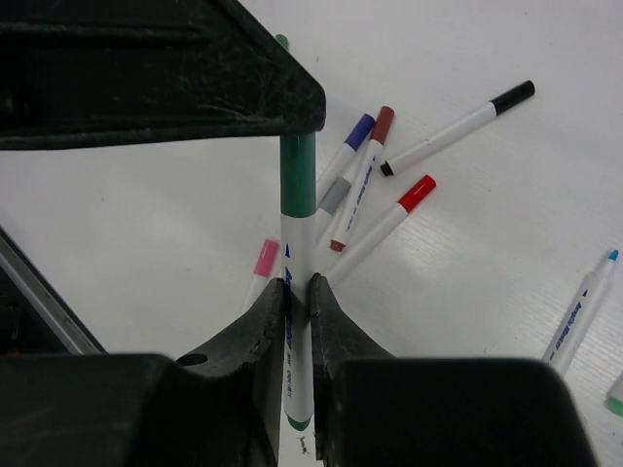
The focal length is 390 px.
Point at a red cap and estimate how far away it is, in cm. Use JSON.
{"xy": [412, 198], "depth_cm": 28.7}
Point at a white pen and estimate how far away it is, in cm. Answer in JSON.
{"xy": [561, 350], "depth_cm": 24.0}
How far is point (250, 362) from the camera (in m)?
0.07
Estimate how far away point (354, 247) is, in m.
0.29
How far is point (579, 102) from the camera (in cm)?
26.6
